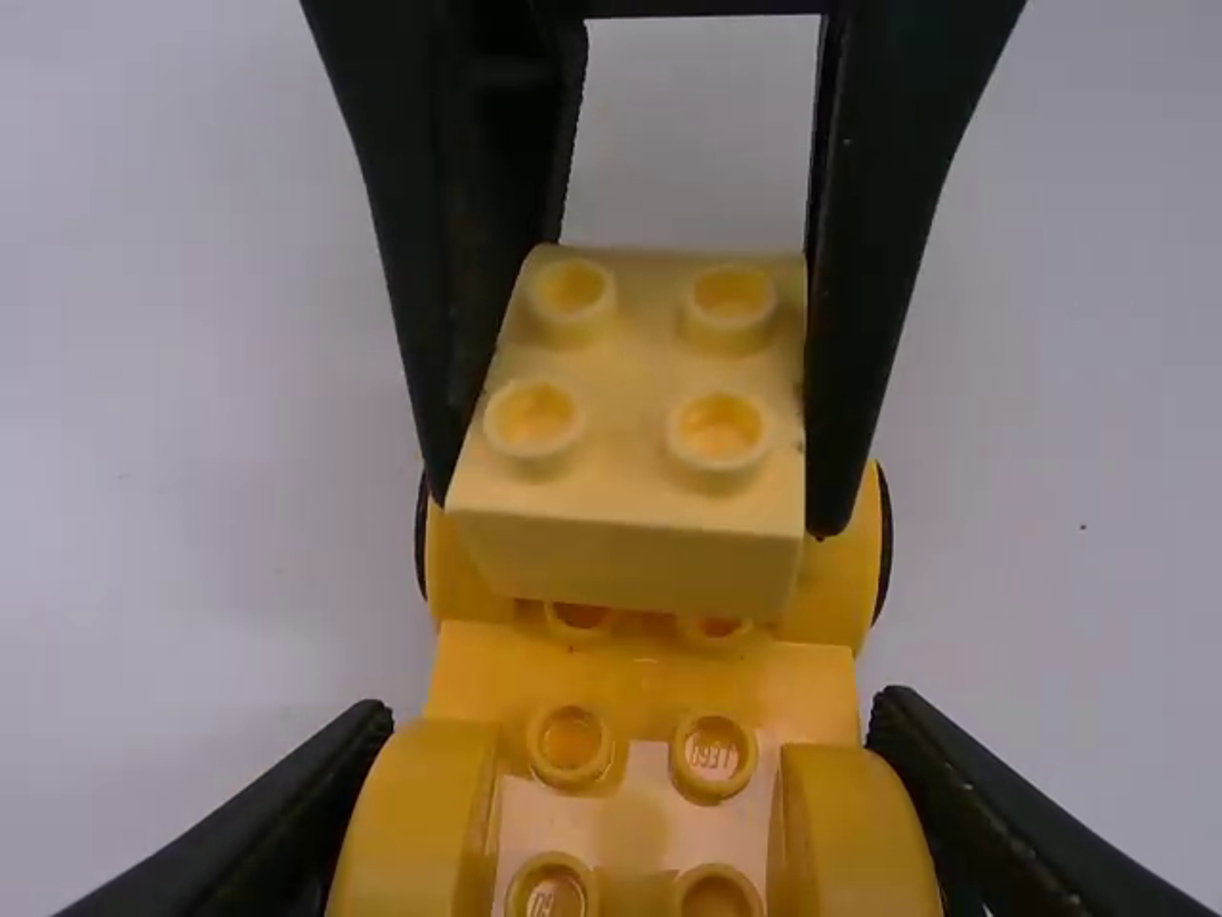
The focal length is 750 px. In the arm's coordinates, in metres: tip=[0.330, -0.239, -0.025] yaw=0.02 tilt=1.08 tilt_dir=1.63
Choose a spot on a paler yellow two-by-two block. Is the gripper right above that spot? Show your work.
Paler yellow two-by-two block: pixel (629, 428)
Going straight down, the gripper lands at: (631, 736)
Error right in the picture: about 0.002 m
Error up in the picture: about 0.018 m
Picture right, in the arm's axes = (cos(yaw), sin(yaw)) = (cos(0.02), sin(0.02)) = (1.000, 0.020)
Picture up, in the arm's axes = (-sin(yaw), cos(yaw)) = (-0.020, 1.000)
Move = error right * picture right + error up * picture up = 0.002 * (1.000, 0.020) + 0.018 * (-0.020, 1.000) = (0.002, 0.018) m
Target = tip + move = (0.330, -0.239) + (0.002, 0.018) = (0.332, -0.221) m
Distance to move = sqrt(0.002^2 + 0.018^2) = 0.018 m
Lined up (within 0.02 m)? 0.018 < 0.02, so yes
